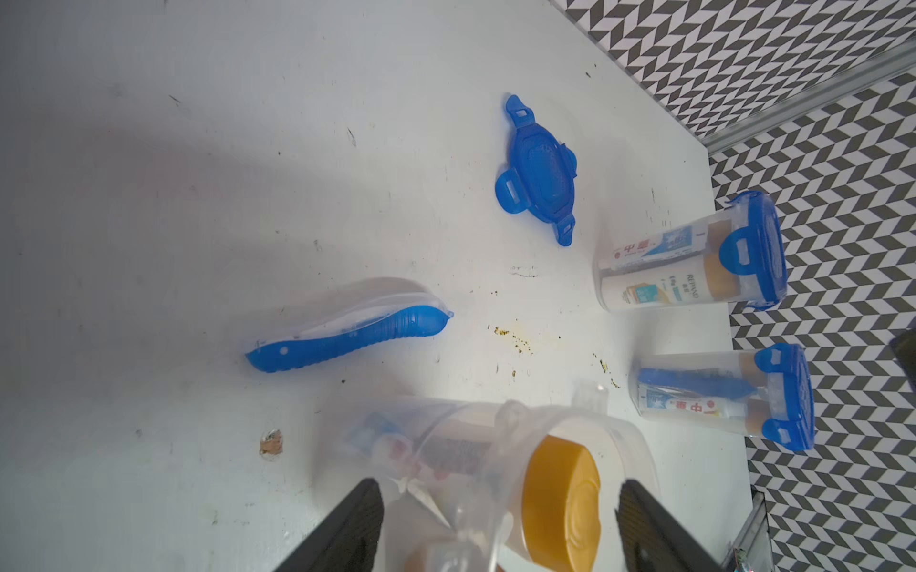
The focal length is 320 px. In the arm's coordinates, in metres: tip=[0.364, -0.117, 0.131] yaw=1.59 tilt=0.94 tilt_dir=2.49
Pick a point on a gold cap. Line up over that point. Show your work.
Gold cap: pixel (559, 499)
Where the gripper would land: (355, 437)
Offset right in the image ≈ 0.022 m
Offset up in the image ≈ -0.004 m
Image right, in the arm's axes = (cos(yaw), sin(yaw)) = (cos(1.59), sin(1.59)) = (-0.019, 1.000)
Image up, in the arm's axes = (-sin(yaw), cos(yaw)) = (-1.000, -0.019)
Move = offset right × image right + offset up × image up = 0.022 × (-0.019, 1.000) + (-0.004) × (-1.000, -0.019) = (0.004, 0.022) m
New position = tip + move = (0.364, -0.117) + (0.004, 0.022) = (0.368, -0.095) m
Length of the move = √(0.004² + 0.022²) = 0.022 m
Lined up before moving (within 0.02 m)? 0.022 ≥ 0.02, so no
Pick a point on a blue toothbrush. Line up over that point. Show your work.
Blue toothbrush: pixel (347, 335)
Where the gripper would land: (355, 437)
Offset right in the image ≈ -0.013 m
Offset up in the image ≈ 0.052 m
Image right, in the arm's axes = (cos(yaw), sin(yaw)) = (cos(1.59), sin(1.59)) = (-0.019, 1.000)
Image up, in the arm's axes = (-sin(yaw), cos(yaw)) = (-1.000, -0.019)
Move = offset right × image right + offset up × image up = -0.013 × (-0.019, 1.000) + 0.052 × (-1.000, -0.019) = (-0.052, -0.014) m
New position = tip + move = (0.364, -0.117) + (-0.052, -0.014) = (0.312, -0.131) m
Length of the move = √((-0.052)² + (-0.014)²) = 0.054 m
Lined up before moving (within 0.02 m)? 0.054 ≥ 0.02, so no
